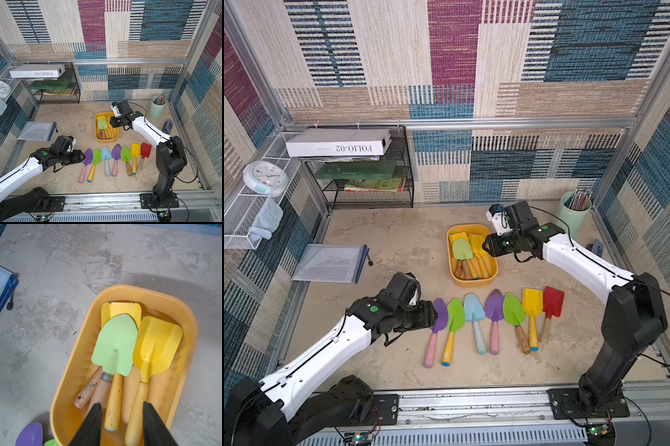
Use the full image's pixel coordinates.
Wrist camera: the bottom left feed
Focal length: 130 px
By how much should the gripper move forward to bring its tips level with the yellow shovel seen at (157, 346)?
Roughly 13.3 centimeters ahead of the tips.

By how much should the gripper move forward to bring its tips level with the square yellow blade seen at (120, 309)?
Roughly 17.0 centimeters ahead of the tips.

By how much should the gripper move forward to bring its tips level with the pale green shovel seen at (116, 344)?
Roughly 14.1 centimeters ahead of the tips.

Sideways, where's the yellow shovel seen at (157, 346) compared to the fingertips?
It comes to 6.0 centimeters right.

